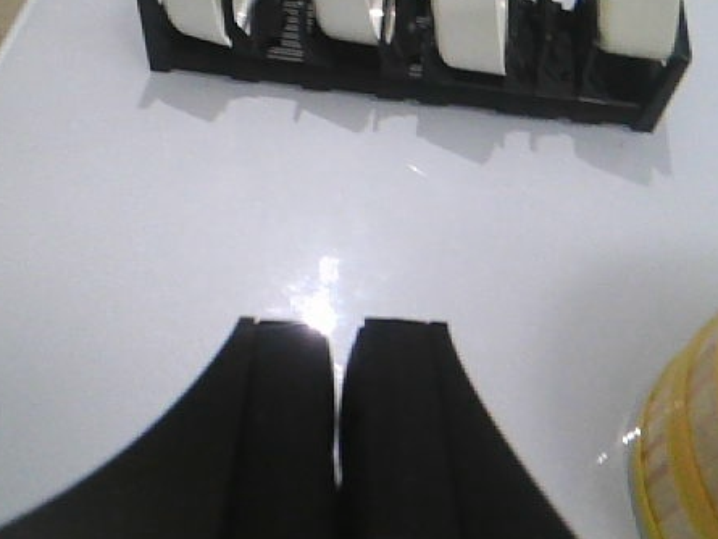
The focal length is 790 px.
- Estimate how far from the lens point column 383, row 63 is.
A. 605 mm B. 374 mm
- A. 605 mm
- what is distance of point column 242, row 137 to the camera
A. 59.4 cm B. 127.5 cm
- A. 59.4 cm
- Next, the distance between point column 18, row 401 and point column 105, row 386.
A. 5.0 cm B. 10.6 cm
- A. 5.0 cm
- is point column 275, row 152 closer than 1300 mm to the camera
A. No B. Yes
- B. Yes
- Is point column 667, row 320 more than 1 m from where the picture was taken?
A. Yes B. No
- B. No
